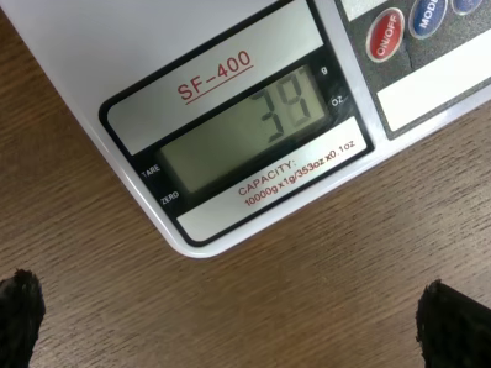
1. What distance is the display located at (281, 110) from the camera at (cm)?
roughly 12.1 cm
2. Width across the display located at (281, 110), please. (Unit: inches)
roughly 0.7 in
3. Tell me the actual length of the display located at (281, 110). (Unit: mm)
roughly 50 mm
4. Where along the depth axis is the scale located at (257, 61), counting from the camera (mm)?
roughly 114 mm
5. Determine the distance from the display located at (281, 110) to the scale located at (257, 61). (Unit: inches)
roughly 0.7 in
